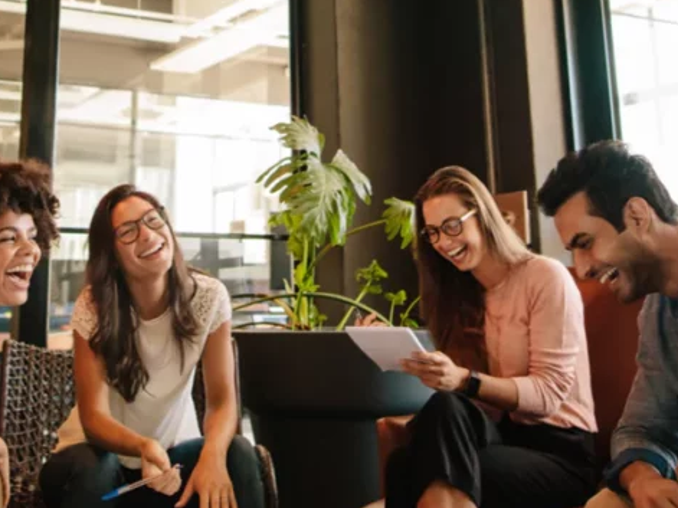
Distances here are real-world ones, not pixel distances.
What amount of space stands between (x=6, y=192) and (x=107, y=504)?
72 cm

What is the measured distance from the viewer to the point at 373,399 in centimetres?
253

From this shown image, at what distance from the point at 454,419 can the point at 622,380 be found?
603mm

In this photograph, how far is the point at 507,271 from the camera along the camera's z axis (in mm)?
2197

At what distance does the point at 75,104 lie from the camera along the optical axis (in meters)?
3.48

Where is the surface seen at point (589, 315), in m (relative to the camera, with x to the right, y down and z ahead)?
(0.68, 0.17, 2.29)

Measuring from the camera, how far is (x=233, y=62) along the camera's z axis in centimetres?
385

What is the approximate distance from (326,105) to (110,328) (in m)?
1.98

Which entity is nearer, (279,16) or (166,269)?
(166,269)

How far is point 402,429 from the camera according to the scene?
2073mm

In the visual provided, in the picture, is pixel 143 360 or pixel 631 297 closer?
pixel 631 297

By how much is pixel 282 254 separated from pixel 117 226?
1.68 metres

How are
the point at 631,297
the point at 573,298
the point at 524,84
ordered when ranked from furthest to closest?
the point at 524,84, the point at 573,298, the point at 631,297

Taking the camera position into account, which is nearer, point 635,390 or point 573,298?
point 635,390

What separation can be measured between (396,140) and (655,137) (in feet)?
3.56

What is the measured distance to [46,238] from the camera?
184cm

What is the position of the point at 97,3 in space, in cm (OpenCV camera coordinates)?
(-109, -113, 361)

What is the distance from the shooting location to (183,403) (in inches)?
82.8

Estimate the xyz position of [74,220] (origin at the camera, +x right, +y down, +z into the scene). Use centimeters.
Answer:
(-113, -14, 339)

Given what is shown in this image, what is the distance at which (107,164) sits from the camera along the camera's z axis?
11.6ft

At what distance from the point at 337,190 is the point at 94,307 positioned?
1262mm

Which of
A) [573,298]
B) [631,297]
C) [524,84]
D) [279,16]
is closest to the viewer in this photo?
[631,297]

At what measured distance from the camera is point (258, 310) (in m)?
3.57
